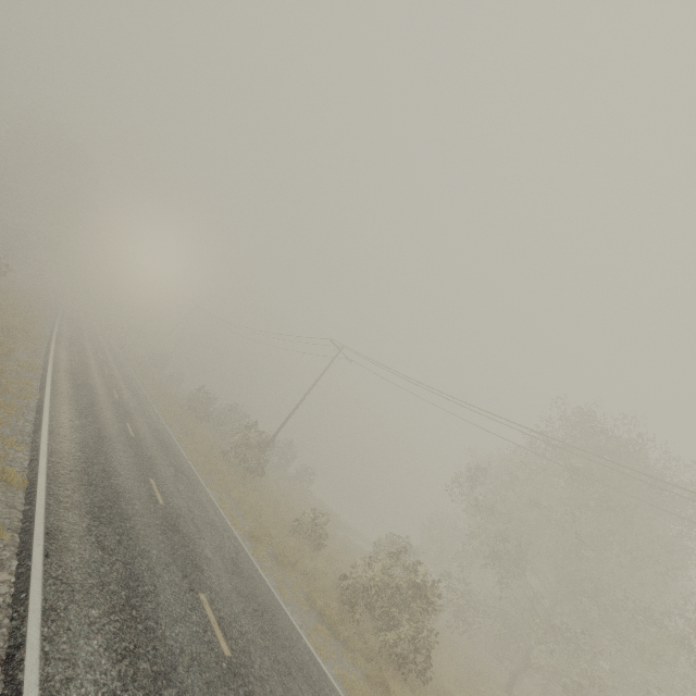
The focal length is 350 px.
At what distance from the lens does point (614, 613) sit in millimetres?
15195

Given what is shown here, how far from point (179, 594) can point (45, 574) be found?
9.27ft

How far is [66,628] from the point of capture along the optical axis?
5.51 m

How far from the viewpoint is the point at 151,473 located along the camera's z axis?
13352 millimetres

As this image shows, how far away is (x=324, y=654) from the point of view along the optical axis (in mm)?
10094

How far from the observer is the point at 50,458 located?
9812 millimetres

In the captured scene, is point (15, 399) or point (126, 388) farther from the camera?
point (126, 388)

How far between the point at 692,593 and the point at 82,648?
2091cm

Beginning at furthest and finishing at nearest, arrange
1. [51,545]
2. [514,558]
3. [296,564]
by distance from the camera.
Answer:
[514,558], [296,564], [51,545]

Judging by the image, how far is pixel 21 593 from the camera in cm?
566

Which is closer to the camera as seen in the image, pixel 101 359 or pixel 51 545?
pixel 51 545

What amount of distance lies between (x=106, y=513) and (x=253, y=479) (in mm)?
17599

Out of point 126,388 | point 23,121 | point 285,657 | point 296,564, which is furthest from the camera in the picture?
point 23,121

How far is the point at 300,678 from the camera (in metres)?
8.13

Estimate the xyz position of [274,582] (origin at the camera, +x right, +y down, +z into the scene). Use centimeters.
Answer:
(-265, 846, 1256)

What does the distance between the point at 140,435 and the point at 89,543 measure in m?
10.2

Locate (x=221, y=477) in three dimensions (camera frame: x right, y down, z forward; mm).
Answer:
(-7475, 7667, 20531)

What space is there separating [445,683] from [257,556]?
8.72 meters

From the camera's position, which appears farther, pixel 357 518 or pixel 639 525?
pixel 357 518

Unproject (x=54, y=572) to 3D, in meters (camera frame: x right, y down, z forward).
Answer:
(-5.34, 4.09, 6.34)
